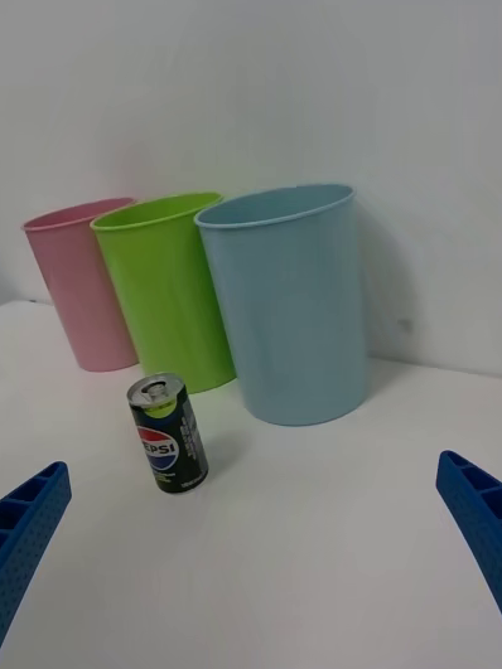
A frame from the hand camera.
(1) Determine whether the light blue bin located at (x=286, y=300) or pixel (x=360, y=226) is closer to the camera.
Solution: the light blue bin located at (x=286, y=300)
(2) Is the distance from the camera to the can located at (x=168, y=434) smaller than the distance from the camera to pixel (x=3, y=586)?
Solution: no
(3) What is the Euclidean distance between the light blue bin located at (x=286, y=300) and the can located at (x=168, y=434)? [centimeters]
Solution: roughly 16.3 centimeters
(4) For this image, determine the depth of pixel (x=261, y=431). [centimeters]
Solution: roughly 53.5 centimeters
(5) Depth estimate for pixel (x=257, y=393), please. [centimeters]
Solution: roughly 53.9 centimeters
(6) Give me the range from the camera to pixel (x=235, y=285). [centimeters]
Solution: roughly 48.2 centimeters
